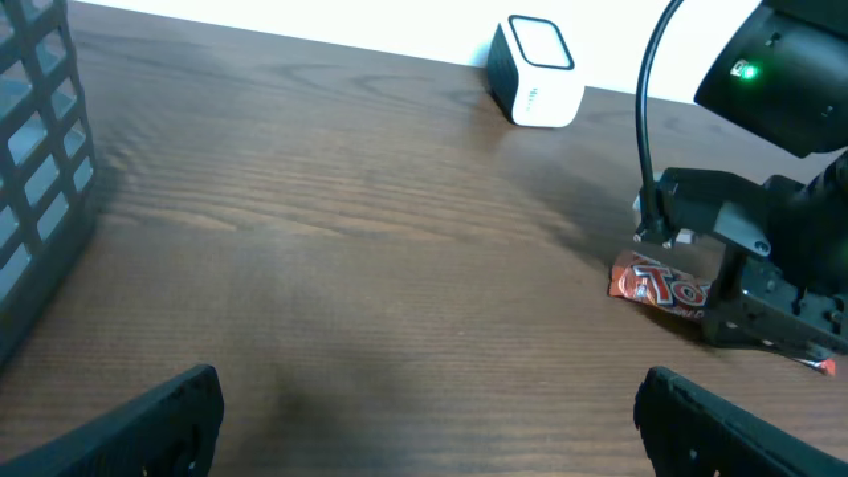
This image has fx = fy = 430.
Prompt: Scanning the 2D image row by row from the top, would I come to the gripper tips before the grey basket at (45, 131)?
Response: No.

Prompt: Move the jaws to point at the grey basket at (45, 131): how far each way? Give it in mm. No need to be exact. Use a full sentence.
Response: Along its own axes, the gripper should go toward the grey basket by 175 millimeters to the left and 31 millimeters up.

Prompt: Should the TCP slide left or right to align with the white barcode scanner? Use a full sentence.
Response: To bring the tool in line with the white barcode scanner, nudge it right.

